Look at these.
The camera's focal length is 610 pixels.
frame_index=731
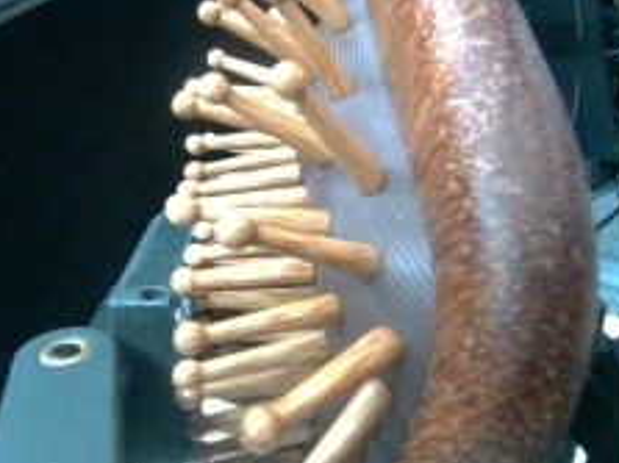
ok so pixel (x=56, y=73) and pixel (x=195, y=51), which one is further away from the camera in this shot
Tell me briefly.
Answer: Pixel (x=195, y=51) is the farther one.
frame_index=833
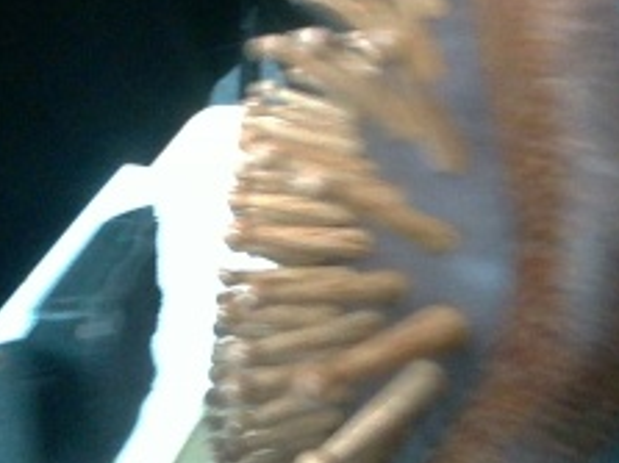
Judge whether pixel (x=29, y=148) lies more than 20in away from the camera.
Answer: Yes
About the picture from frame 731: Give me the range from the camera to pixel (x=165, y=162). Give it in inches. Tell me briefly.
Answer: Estimated at 49.6in.
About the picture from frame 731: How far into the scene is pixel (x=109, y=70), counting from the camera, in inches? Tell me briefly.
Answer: Around 44.6in.
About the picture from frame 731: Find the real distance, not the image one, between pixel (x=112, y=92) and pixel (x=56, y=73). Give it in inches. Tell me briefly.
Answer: 4.6in
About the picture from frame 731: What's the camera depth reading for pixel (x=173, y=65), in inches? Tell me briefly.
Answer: It's roughly 48.4in from the lens.
